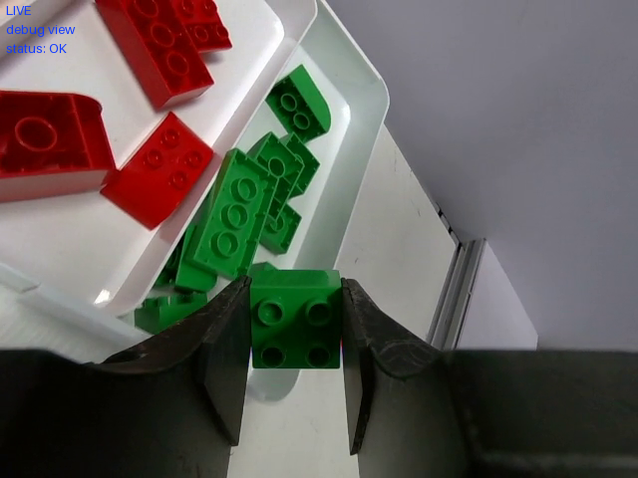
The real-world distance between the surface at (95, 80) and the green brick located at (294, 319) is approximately 6.6in.
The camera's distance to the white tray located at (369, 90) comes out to 13.2in.
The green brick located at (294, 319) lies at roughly 5.3in from the camera.
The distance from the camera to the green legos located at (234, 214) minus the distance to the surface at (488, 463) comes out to 6.9in.
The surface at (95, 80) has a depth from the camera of 7.9in.
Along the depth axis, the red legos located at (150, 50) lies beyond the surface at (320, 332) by 2.8in.
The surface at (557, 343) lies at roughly 24.6in from the camera.
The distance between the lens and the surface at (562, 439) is 1.2in.
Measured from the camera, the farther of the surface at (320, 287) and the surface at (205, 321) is the surface at (320, 287).
